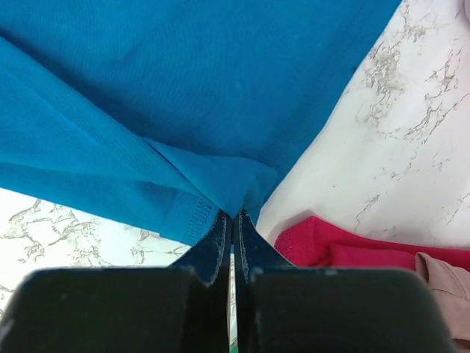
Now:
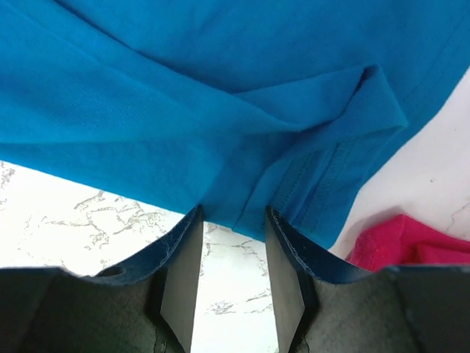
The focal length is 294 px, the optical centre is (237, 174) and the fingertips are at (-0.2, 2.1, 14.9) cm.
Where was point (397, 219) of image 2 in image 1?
[308, 221]
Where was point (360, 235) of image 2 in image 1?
[279, 235]
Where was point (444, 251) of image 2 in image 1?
[353, 248]
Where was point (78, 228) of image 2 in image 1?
[13, 241]
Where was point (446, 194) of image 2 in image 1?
[348, 197]
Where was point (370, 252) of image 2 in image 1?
[286, 249]
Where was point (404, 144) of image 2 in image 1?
[299, 157]
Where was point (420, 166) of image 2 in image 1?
[322, 173]
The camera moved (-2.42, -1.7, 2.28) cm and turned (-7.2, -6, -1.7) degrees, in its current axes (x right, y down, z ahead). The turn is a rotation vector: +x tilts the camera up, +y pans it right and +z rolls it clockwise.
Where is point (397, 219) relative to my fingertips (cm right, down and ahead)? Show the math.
In image 1: (308, 221)
Lens distortion: small
With the camera's turn undone = (308, 221) rotated by (7.2, 6, 1.7) degrees = (340, 187)
Disparity in x = 340 − 397 = -57 px
Pixels from centre = 340 − 237 = 103 px
Depth = (focal length × move right − pixels from centre × move ahead) / disparity = (294 × (-2.42) − 103 × 2.28) / (-57) = (-711.48 − 234.84) / (-57) = -946.32 / (-57) = 16.6 cm
Right of the camera = (x − centre x) × depth / focal length = (397 − 237) × 16.6 / 294 = 9.0 cm
Down from the camera = (y − centre y) × depth / focal length = (219 − 174) × 16.6 / 294 = 2.5 cm
Offset = (right, down, depth) − fingertips = (9.0, 2.5, 16.6) − (-0.2, 2.1, 14.9) = (9.2, 0.4, 1.7) cm
Between the fingers? no
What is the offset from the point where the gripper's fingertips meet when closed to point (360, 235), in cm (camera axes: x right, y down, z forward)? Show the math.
In image 1: (279, 235)
Lens distortion: small
With the camera's turn undone = (279, 235) rotated by (7.2, 6, 1.7) degrees = (309, 200)
Disparity in x = 309 − 360 = -51 px
Pixels from centre = 309 − 237 = 72 px
Depth = (focal length × move right − pixels from centre × move ahead) / disparity = (294 × (-2.42) − 72 × 2.28) / (-51) = (-711.48 − 164.16) / (-51) = -875.64 / (-51) = 17.2 cm
Right of the camera = (x − centre x) × depth / focal length = (360 − 237) × 17.2 / 294 = 7.2 cm
Down from the camera = (y − centre y) × depth / focal length = (235 − 174) × 17.2 / 294 = 3.6 cm
Offset = (right, down, depth) − fingertips = (7.2, 3.6, 17.2) − (-0.2, 2.1, 14.9) = (7.4, 1.5, 2.3) cm
Between the fingers? no
